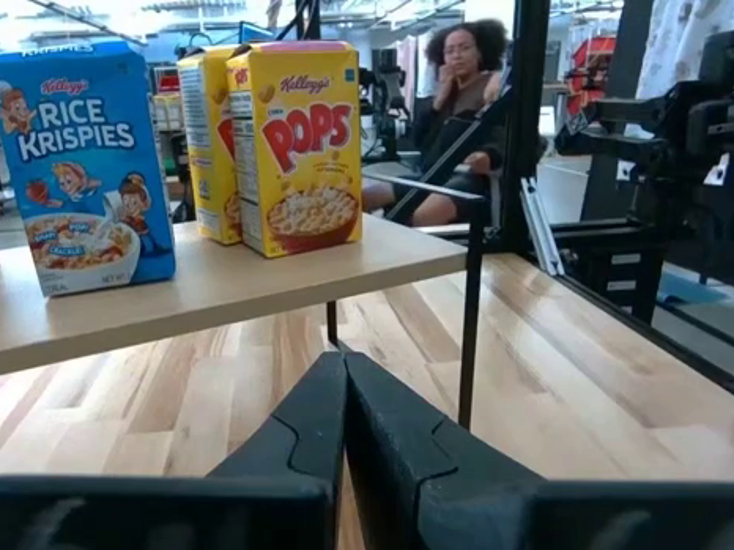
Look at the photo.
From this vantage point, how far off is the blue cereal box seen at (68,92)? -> 249 millimetres
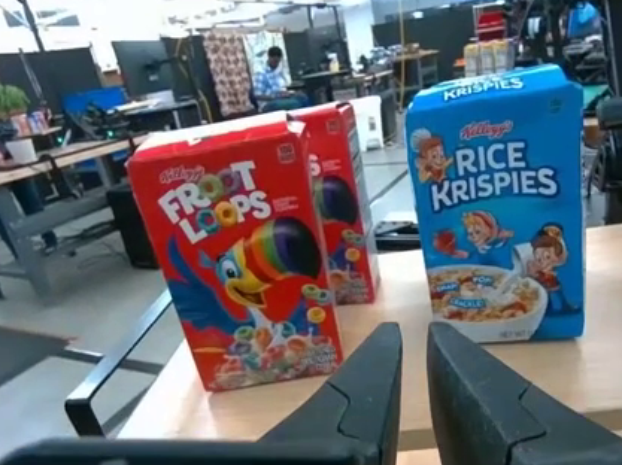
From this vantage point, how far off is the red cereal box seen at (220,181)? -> 201 millimetres
